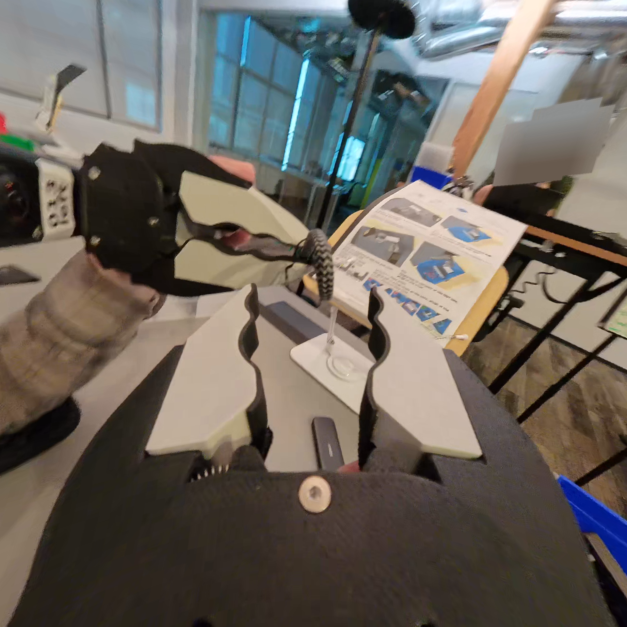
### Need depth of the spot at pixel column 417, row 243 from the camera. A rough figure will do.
2 feet

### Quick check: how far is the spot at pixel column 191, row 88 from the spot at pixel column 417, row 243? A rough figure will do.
18 feet

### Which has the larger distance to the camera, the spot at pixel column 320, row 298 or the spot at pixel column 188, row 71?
the spot at pixel column 188, row 71

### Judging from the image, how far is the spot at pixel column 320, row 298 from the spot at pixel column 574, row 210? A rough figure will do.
15 feet

